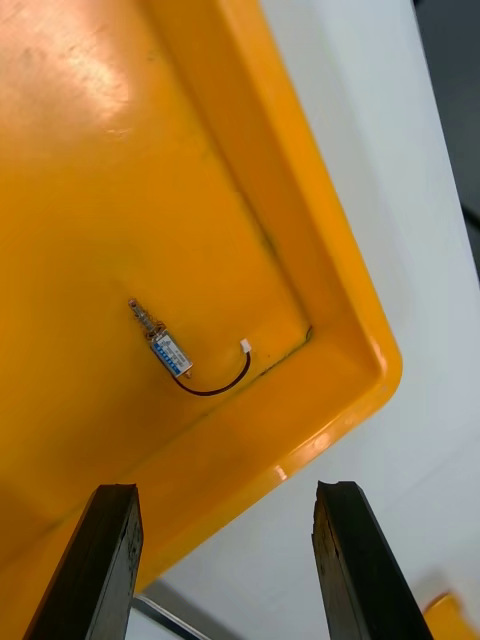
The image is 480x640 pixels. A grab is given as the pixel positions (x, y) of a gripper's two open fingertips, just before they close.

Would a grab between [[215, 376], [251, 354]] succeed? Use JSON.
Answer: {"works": false, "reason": "misses"}

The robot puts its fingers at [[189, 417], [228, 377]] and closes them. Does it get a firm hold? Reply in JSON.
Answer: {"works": false, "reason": "slips"}

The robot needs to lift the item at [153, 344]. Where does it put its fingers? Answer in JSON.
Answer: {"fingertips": [[147, 374], [195, 336]]}

